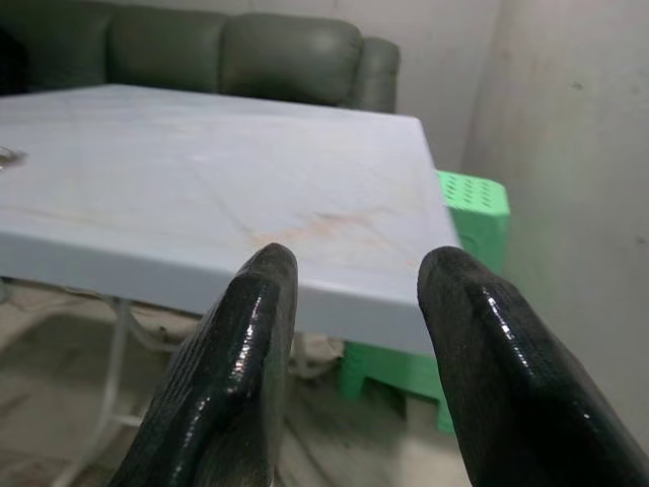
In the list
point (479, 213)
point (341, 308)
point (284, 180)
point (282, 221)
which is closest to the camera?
point (341, 308)

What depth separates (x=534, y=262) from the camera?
0.877 metres

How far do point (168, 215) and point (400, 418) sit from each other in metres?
0.869

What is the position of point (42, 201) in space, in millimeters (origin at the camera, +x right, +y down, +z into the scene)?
(-233, -33, 337)

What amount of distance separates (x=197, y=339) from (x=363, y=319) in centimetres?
20.7

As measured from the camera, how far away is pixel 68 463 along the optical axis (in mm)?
839

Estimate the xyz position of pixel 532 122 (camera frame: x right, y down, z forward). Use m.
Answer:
(0.509, -0.292, 1.007)

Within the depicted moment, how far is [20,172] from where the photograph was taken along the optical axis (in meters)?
0.388

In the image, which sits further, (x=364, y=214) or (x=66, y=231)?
(x=364, y=214)

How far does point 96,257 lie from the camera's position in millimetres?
281

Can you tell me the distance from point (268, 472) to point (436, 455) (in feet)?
3.253

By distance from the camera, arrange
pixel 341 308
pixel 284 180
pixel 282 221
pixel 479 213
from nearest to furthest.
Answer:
pixel 341 308, pixel 282 221, pixel 284 180, pixel 479 213

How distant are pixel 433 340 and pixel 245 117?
72.4 cm

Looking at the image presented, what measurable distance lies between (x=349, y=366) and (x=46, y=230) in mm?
838

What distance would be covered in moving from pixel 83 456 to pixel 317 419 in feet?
1.596

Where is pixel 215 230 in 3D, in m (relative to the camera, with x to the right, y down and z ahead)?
(-0.083, -0.008, 0.310)

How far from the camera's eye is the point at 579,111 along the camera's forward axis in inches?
31.37

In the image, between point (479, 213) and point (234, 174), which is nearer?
point (234, 174)

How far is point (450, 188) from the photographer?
902 millimetres

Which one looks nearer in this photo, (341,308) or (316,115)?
(341,308)

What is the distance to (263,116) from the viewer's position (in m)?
0.773

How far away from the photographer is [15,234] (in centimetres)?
28.4

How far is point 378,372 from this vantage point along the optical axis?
3.255 ft
